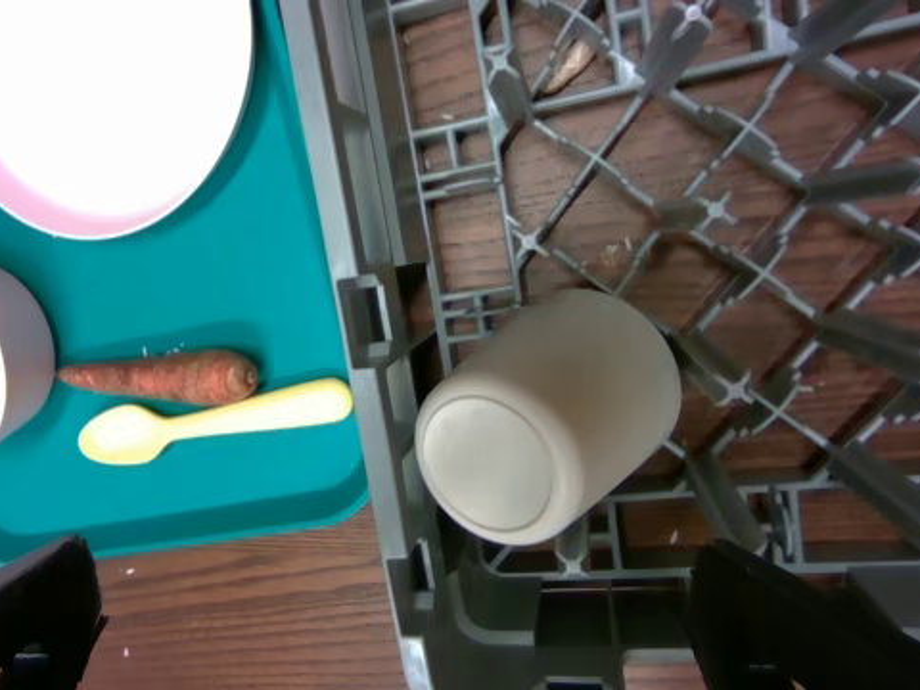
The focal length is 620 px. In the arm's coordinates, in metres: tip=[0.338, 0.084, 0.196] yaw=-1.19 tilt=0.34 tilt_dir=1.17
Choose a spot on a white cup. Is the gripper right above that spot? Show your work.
White cup: pixel (547, 414)
Spot straight below the gripper: (468, 405)
Gap right in the image ~ 0.022 m
Gap up in the image ~ 0.000 m
Image right, in the arm's axes = (cos(yaw), sin(yaw)) = (cos(-1.19), sin(-1.19)) = (0.372, -0.928)
Image up, in the arm's axes = (-sin(yaw), cos(yaw)) = (0.928, 0.372)
Move = gap right * image right + gap up * image up = 0.022 * (0.372, -0.928) + 0.000 * (0.928, 0.372) = (0.008, -0.020) m
New position = tip + move = (0.338, 0.084) + (0.008, -0.020) = (0.346, 0.064) m
Length of the move = sqrt(0.008**2 + (-0.020)**2) = 0.022 m
Lined up (within 0.02 m)? 0.022 >= 0.02, so no
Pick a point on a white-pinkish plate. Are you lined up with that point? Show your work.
White-pinkish plate: pixel (87, 92)
Spot straight below the gripper: (468, 405)
Gap right in the image ~ -0.212 m
Gap up in the image ~ 0.116 m
Image right, in the arm's axes = (cos(yaw), sin(yaw)) = (cos(-1.19), sin(-1.19)) = (0.372, -0.928)
Image up, in the arm's axes = (-sin(yaw), cos(yaw)) = (0.928, 0.372)
Move = gap right * image right + gap up * image up = -0.212 * (0.372, -0.928) + 0.116 * (0.928, 0.372) = (0.029, 0.240) m
New position = tip + move = (0.338, 0.084) + (0.029, 0.240) = (0.367, 0.324) m
Length of the move = sqrt(0.029**2 + 0.240**2) = 0.242 m
Lined up (within 0.02 m)? 0.242 >= 0.02, so no
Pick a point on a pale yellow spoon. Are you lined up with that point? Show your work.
Pale yellow spoon: pixel (125, 437)
Spot straight below the gripper: (468, 405)
Gap right in the image ~ -0.197 m
Gap up in the image ~ -0.063 m
Image right, in the arm's axes = (cos(yaw), sin(yaw)) = (cos(-1.19), sin(-1.19)) = (0.372, -0.928)
Image up, in the arm's axes = (-sin(yaw), cos(yaw)) = (0.928, 0.372)
Move = gap right * image right + gap up * image up = -0.197 * (0.372, -0.928) + (-0.063) * (0.928, 0.372) = (-0.132, 0.159) m
New position = tip + move = (0.338, 0.084) + (-0.132, 0.159) = (0.206, 0.243) m
Length of the move = sqrt((-0.132)**2 + 0.159**2) = 0.207 m
Lined up (within 0.02 m)? 0.207 >= 0.02, so no
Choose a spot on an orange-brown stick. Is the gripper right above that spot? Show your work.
Orange-brown stick: pixel (211, 376)
Spot straight below the gripper: (468, 405)
Gap right in the image ~ -0.135 m
Gap up in the image ~ -0.022 m, after correcting for the viewing angle (in raw pixels, the point is above the landing spot)
Image right, in the arm's axes = (cos(yaw), sin(yaw)) = (cos(-1.19), sin(-1.19)) = (0.372, -0.928)
Image up, in the arm's axes = (-sin(yaw), cos(yaw)) = (0.928, 0.372)
Move = gap right * image right + gap up * image up = -0.135 * (0.372, -0.928) + (-0.022) * (0.928, 0.372) = (-0.071, 0.117) m
New position = tip + move = (0.338, 0.084) + (-0.071, 0.117) = (0.267, 0.201) m
Length of the move = sqrt((-0.071)**2 + 0.117**2) = 0.137 m
Lined up (within 0.02 m)? 0.137 >= 0.02, so no
